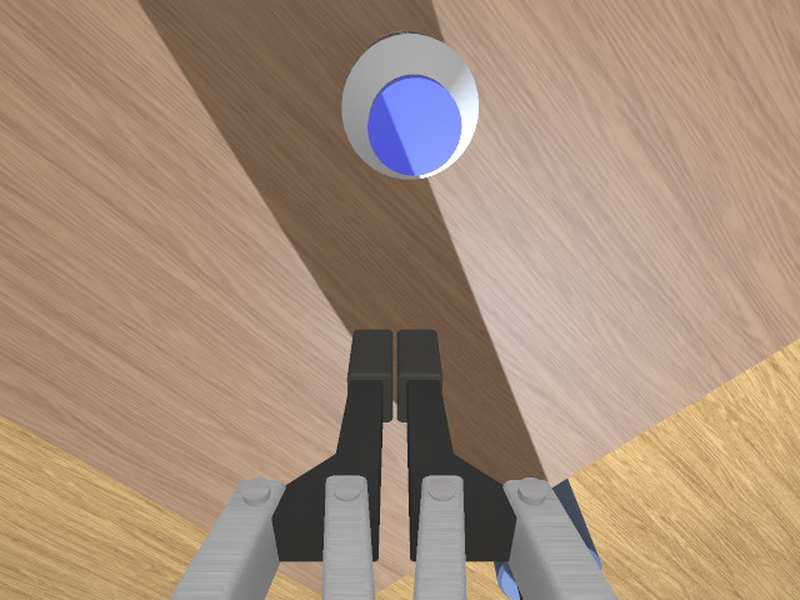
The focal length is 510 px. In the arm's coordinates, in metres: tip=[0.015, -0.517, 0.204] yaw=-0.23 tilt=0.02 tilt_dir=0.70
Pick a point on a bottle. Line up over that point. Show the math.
Bottle: pixel (410, 105)
Spot straight below the gripper: (391, 174)
Offset right in the picture ≈ 0.006 m
Offset up in the picture ≈ 0.053 m
Picture right, in the arm's axes = (cos(yaw), sin(yaw)) = (cos(-0.23), sin(-0.23)) = (0.974, -0.228)
Picture up, in the arm's axes = (-sin(yaw), cos(yaw)) = (0.228, 0.974)
Move = offset right × picture right + offset up × picture up = 0.006 × (0.974, -0.228) + 0.053 × (0.228, 0.974) = (0.018, 0.050) m
Target = tip + move = (0.015, -0.517) + (0.018, 0.050) = (0.033, -0.467) m
Distance to move = √(0.018² + 0.050²) = 0.053 m
Lined up before the move (within 0.02 m)? 0.053 ≥ 0.02, so no
